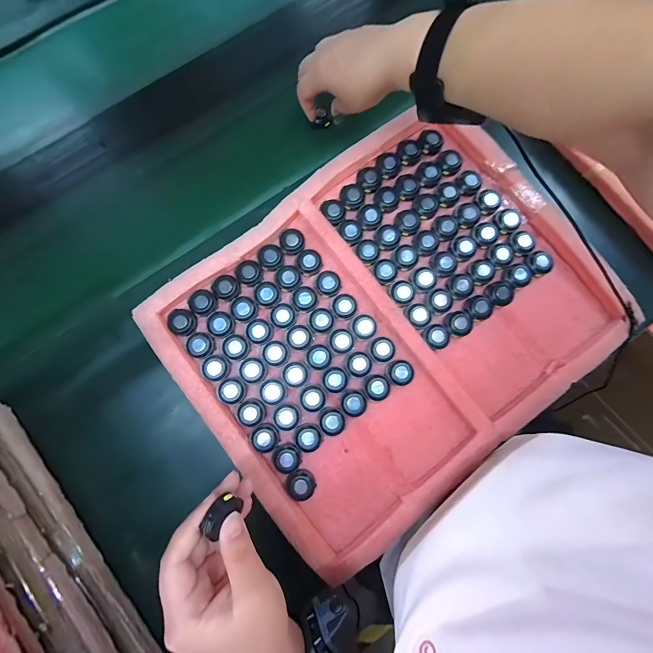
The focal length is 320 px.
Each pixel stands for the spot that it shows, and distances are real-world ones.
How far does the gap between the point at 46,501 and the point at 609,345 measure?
2.069ft

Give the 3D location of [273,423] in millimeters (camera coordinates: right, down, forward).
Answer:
(-57, 105, 351)

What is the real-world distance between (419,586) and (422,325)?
0.24 m

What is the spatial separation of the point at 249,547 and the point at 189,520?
0.04m

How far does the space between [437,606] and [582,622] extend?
9.6 cm

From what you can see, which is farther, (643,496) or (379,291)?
(379,291)

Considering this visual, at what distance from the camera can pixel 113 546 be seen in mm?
357

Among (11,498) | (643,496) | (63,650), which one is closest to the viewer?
(643,496)

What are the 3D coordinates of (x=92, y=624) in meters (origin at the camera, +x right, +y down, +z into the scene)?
(-0.212, 0.270, 0.294)

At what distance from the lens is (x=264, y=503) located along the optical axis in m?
0.33

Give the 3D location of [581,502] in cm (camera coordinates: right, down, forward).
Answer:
(17.0, 11.8, 21.7)

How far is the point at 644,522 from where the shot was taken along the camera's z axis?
0.18 m

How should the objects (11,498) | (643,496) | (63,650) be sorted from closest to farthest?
(643,496) < (63,650) < (11,498)

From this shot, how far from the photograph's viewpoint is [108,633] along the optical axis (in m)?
0.30

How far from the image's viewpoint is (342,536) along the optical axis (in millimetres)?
341

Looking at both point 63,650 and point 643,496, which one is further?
point 63,650

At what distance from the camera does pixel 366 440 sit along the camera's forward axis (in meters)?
0.36

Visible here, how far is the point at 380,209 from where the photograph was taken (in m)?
0.39

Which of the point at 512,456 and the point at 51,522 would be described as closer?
the point at 512,456

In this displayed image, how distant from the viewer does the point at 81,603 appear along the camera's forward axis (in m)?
0.30

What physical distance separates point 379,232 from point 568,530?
31.1cm

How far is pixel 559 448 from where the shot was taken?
0.25 meters

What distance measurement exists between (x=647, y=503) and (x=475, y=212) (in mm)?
305
